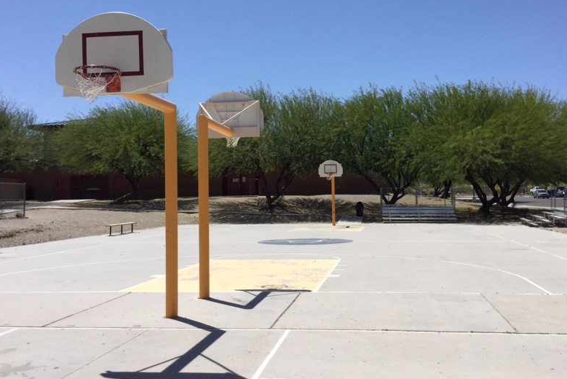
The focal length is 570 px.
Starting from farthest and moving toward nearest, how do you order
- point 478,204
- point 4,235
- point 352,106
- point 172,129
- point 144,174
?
point 478,204 → point 144,174 → point 352,106 → point 4,235 → point 172,129

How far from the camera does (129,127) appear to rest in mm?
44056

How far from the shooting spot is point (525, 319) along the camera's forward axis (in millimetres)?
8282

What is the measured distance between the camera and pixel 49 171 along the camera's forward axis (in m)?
57.1

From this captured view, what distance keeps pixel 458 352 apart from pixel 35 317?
21.2 feet

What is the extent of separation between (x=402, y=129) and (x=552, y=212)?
10.6 metres

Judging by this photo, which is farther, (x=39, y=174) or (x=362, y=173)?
(x=39, y=174)

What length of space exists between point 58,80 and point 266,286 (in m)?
5.61

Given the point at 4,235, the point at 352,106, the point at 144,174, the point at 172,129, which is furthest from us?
the point at 144,174

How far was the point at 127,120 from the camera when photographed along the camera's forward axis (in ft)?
147

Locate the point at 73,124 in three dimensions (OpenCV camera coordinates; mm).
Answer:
(-16942, -5225, 46886)

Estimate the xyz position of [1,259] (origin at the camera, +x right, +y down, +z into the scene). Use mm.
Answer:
(-8467, 2103, 17553)

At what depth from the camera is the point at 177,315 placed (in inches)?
352

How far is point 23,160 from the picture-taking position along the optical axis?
45.6 meters

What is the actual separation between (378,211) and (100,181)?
29900 mm

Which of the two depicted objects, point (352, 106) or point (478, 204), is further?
point (478, 204)

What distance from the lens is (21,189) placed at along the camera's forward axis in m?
32.7

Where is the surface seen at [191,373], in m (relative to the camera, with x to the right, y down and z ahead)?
(-0.99, 1.98, 6.24)

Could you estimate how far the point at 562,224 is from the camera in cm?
3085

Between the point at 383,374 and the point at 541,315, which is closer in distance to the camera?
the point at 383,374

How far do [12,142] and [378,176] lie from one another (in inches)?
1078

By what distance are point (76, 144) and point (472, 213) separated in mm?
30639

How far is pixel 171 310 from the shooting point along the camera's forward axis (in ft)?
29.2
